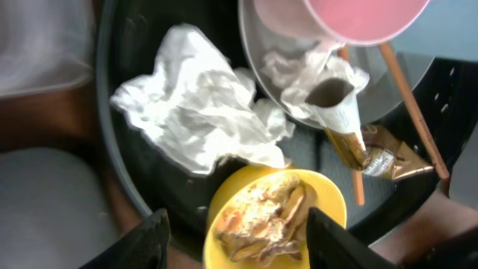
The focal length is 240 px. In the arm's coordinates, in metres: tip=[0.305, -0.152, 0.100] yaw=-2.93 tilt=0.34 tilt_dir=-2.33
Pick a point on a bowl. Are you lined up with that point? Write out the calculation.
Bowl: at (252, 174)
Going straight down, the gripper lands at: (207, 156)
Offset right in the image ≈ 0.036 m
Offset up in the image ≈ -0.020 m
Image right, in the arm's axes = (cos(yaw), sin(yaw)) = (cos(-2.93), sin(-2.93)) = (-0.978, -0.210)
Image up, in the arm's axes = (-sin(yaw), cos(yaw)) = (0.210, -0.978)
Move = offset right * image right + offset up * image up = 0.036 * (-0.978, -0.210) + (-0.020) * (0.210, -0.978) = (-0.039, 0.012) m
Target = tip + move = (0.305, -0.152) + (-0.039, 0.012) = (0.266, -0.140) m
Length of the move = sqrt((-0.039)^2 + 0.012^2) = 0.041 m
Lined up (within 0.02 m)? 0.041 >= 0.02, so no
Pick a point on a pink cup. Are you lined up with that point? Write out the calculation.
Pink cup: at (362, 22)
Going straight down, the gripper lands at: (207, 156)
Offset right in the image ≈ 0.066 m
Offset up in the image ≈ 0.079 m
Image right, in the arm's axes = (cos(yaw), sin(yaw)) = (cos(-2.93), sin(-2.93)) = (-0.978, -0.210)
Image up, in the arm's axes = (-sin(yaw), cos(yaw)) = (0.210, -0.978)
Move = offset right * image right + offset up * image up = 0.066 * (-0.978, -0.210) + 0.079 * (0.210, -0.978) = (-0.048, -0.091) m
Target = tip + move = (0.305, -0.152) + (-0.048, -0.091) = (0.257, -0.243) m
Length of the move = sqrt((-0.048)^2 + (-0.091)^2) = 0.103 m
Lined up (within 0.02 m)? 0.103 >= 0.02, so no
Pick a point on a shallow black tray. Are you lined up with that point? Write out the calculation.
Shallow black tray: at (138, 19)
Going straight down, the gripper lands at: (207, 156)
Offset right in the image ≈ -0.038 m
Offset up in the image ≈ 0.088 m
Image right, in the arm's axes = (cos(yaw), sin(yaw)) = (cos(-2.93), sin(-2.93)) = (-0.978, -0.210)
Image up, in the arm's axes = (-sin(yaw), cos(yaw)) = (0.210, -0.978)
Move = offset right * image right + offset up * image up = -0.038 * (-0.978, -0.210) + 0.088 * (0.210, -0.978) = (0.056, -0.078) m
Target = tip + move = (0.305, -0.152) + (0.056, -0.078) = (0.361, -0.230) m
Length of the move = sqrt(0.056^2 + (-0.078)^2) = 0.096 m
Lined up (within 0.02 m)? 0.096 >= 0.02, so no
